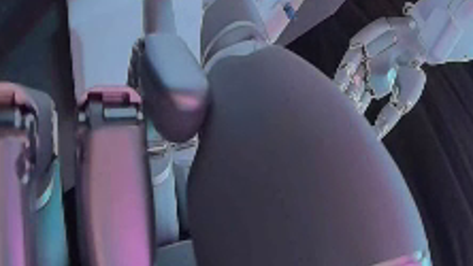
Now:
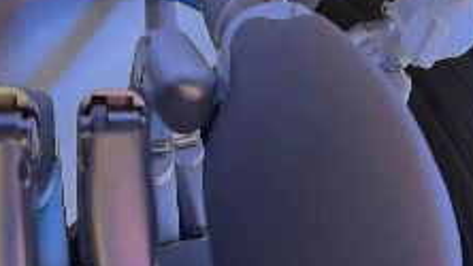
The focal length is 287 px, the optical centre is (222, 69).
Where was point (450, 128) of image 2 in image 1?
[454, 157]
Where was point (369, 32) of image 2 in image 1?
[391, 27]
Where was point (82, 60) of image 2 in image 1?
out of view
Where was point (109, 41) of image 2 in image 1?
out of view
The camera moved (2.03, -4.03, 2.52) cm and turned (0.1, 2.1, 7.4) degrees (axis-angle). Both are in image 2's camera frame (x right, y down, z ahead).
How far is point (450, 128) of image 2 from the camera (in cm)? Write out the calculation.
Same point in image 1: (454, 157)
Lens distortion: too large to triangulate
Depth ~ 143.6 cm
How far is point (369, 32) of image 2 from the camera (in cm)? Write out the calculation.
Same point in image 1: (391, 27)
Lens distortion: too large to triangulate
Depth ~ 35.1 cm
